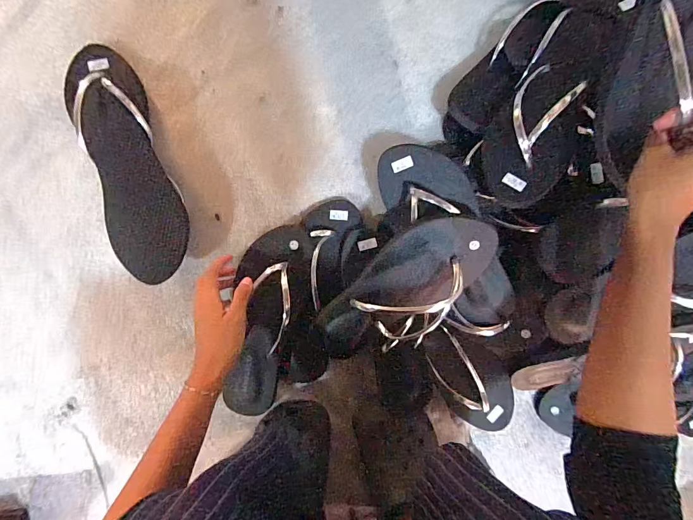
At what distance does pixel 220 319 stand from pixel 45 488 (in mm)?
381

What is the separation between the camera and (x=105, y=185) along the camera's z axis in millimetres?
461

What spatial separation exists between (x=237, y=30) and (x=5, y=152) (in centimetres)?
34.1

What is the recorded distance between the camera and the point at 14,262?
505 mm

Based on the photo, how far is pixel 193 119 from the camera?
0.510 m

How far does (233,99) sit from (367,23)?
8.12 inches

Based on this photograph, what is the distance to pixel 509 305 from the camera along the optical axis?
18.92 inches

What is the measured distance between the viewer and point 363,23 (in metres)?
0.510

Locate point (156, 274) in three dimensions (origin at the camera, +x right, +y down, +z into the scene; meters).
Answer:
(-0.234, 0.018, 0.472)

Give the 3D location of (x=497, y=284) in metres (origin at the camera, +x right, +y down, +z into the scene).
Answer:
(0.186, 0.030, 0.471)

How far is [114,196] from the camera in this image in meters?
0.463

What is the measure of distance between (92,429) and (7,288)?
219 mm

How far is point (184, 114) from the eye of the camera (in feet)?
1.666

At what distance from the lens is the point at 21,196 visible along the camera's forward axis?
0.500m

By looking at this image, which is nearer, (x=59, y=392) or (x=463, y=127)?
(x=463, y=127)

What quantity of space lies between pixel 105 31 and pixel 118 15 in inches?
1.06

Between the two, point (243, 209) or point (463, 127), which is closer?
point (463, 127)

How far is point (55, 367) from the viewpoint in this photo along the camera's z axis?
0.513 metres

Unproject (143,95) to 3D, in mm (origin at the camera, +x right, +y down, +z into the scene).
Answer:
(-267, -217, 504)

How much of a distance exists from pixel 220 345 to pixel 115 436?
26.2 centimetres
